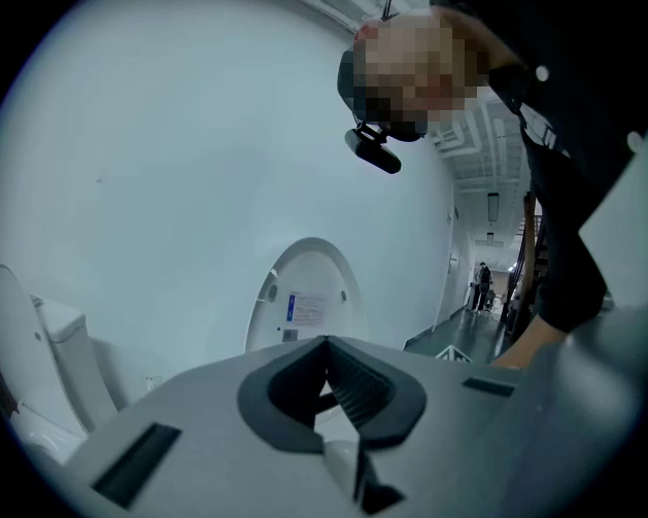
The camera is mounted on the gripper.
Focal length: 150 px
Operator: Is it the case that the point at x=389, y=141 lies farther from the camera than the point at x=176, y=274? True or false?
Robot: True
Operator: Depth order question: does the point at x=398, y=237 come after the point at x=202, y=250 going away from the camera? True or false?
Robot: True
Operator: Estimate the distance that separates the point at x=176, y=274 and the point at x=252, y=246. Answer in a sentence.
Robot: Measured in 3D, the distance from the point at x=176, y=274 to the point at x=252, y=246 is 209 mm.
Operator: Could you work out the distance between the point at x=202, y=250 and the point at x=398, y=237? Answer in a sentence.
Robot: Measured point to point, the point at x=202, y=250 and the point at x=398, y=237 are 895 mm apart.
Operator: Where along the depth axis is the point at x=238, y=268, counting from the camera? Answer in a sentence.
Robot: The distance from the camera to the point at x=238, y=268 comes out to 379 mm.
Operator: Tell me the distance from the camera to the point at x=215, y=294. Answer in a sentence.
Robot: The distance between the lens and the point at x=215, y=294 is 345 mm.
Operator: Camera distance of the point at x=252, y=246? Answer in a sentence.
Robot: The estimated depth of the point at x=252, y=246 from the camera is 400 mm.
